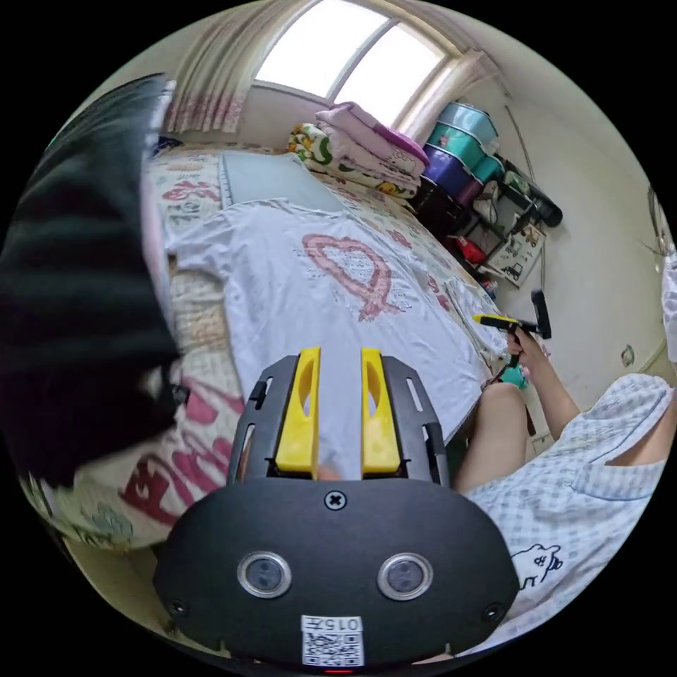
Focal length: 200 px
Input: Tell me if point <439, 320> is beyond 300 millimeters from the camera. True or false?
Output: true
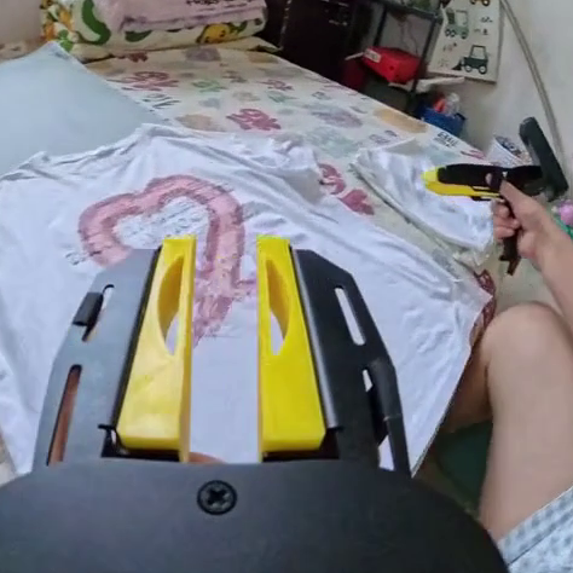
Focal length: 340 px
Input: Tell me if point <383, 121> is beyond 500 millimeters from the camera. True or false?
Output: true
